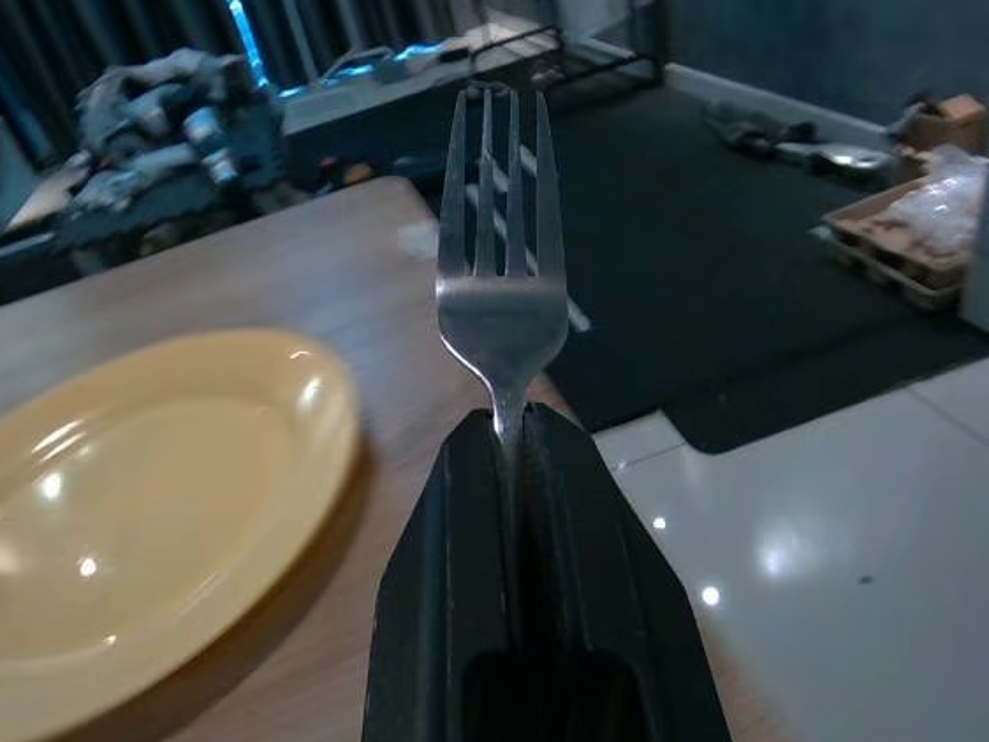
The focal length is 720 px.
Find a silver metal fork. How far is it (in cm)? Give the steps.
Pixel: (502, 324)
Endpoints: (437, 284), (564, 284)
Apparent size = 564 − 437 = 127 px
Actual size ≈ 2.2 cm
Distance = focal length × actual size ÷ apparent size = 720 × 2.2 ÷ 127 = 12.5 cm
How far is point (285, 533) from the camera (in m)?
0.207
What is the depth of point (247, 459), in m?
0.251
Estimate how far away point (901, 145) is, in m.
1.483
